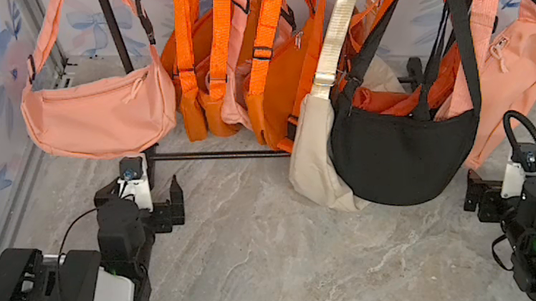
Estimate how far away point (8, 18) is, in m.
1.077
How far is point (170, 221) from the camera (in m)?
0.870
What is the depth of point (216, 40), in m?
0.814
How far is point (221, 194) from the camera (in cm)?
101.9
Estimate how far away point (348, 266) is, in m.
0.929
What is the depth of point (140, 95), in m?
0.951
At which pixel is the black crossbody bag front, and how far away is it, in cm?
(379, 157), 96.5 cm
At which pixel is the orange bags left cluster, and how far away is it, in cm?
(243, 52), 87.2 cm
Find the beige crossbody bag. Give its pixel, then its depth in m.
(312, 173), 0.918 m
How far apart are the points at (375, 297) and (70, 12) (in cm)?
85.6
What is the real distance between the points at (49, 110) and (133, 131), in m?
0.158
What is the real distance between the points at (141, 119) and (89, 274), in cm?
45.9
